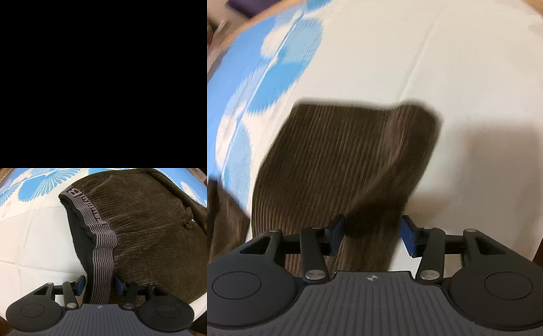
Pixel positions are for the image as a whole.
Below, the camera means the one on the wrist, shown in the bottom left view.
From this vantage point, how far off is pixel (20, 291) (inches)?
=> 6.7 inches
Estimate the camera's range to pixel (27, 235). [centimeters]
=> 19.9 centimeters
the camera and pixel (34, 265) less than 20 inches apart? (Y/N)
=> Y
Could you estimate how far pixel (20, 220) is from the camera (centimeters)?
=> 20.7 centimeters
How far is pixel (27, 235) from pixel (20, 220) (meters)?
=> 0.075 meters
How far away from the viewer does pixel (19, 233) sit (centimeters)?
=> 19.9 centimeters
